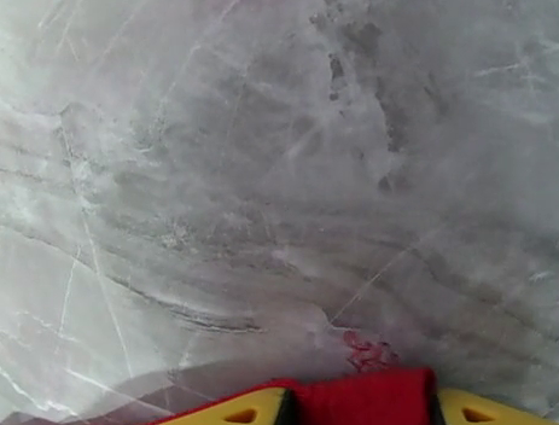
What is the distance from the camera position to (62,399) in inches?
5.09

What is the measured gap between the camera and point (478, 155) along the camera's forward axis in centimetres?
7.8

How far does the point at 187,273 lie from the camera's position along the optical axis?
102mm

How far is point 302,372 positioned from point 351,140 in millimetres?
48

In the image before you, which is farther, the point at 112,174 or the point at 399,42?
the point at 112,174

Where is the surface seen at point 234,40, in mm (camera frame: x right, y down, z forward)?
(-8, -30, 86)

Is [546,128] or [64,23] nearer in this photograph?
[546,128]

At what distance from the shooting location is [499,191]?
79 millimetres

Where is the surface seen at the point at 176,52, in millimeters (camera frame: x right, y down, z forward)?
(-20, -29, 90)

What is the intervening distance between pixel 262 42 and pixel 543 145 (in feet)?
0.167

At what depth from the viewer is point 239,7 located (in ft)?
0.276

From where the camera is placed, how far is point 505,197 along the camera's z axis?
0.079 metres

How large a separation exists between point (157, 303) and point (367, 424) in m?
0.050

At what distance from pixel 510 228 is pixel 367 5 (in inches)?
1.75

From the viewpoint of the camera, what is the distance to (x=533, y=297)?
0.082 metres

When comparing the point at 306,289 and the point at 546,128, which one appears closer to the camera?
the point at 546,128

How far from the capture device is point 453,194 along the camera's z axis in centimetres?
8.1

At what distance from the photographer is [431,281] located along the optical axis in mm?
87

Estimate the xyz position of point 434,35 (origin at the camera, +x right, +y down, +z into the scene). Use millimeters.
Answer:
(24, -28, 75)

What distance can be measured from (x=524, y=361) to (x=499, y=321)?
0.011m
